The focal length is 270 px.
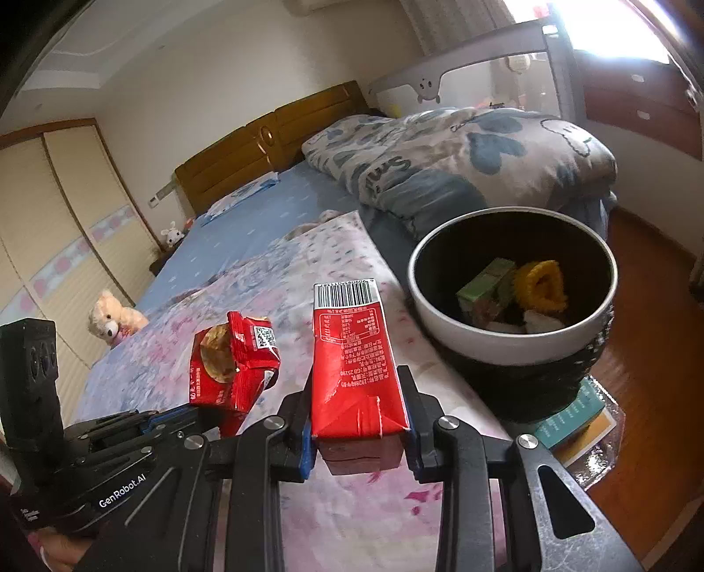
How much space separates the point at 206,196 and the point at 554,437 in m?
2.632

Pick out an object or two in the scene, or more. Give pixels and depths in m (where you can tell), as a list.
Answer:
- carton [352,352]: 0.101 m
- wrapper [233,361]: 0.154 m
- wooden floor [651,282]
- bin [506,348]: 0.157 m
- beige teddy bear [112,317]

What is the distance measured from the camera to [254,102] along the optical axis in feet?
5.683

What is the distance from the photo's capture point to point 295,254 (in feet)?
1.396

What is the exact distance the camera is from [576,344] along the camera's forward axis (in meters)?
0.140

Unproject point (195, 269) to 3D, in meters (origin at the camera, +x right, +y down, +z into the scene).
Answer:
(-0.665, -0.133, 0.965)

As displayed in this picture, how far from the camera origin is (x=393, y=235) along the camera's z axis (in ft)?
1.645

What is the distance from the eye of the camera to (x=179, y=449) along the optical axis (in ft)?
0.194

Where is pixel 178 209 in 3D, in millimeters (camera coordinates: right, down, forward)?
(-1681, -868, 2043)

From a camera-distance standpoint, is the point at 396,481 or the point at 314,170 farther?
the point at 314,170

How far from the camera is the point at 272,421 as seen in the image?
0.077m

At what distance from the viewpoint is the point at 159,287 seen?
1014mm

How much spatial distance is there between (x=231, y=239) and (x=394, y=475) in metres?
1.131

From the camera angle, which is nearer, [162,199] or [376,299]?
[376,299]

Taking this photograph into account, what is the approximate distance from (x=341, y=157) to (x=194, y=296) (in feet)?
2.793

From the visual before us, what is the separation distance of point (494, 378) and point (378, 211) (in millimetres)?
499

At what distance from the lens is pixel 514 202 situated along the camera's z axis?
13.91 inches

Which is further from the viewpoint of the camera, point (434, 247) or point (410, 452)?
point (434, 247)
